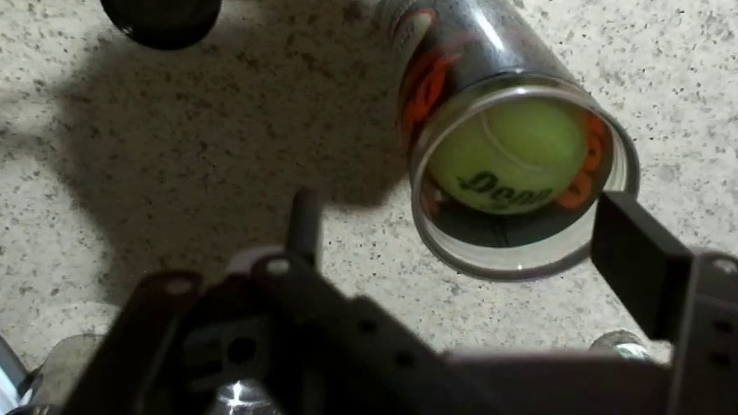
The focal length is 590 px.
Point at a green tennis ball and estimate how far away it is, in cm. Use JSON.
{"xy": [505, 163], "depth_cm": 21.9}
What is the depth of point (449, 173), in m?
0.22
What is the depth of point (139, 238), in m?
0.46
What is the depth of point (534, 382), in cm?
9.0
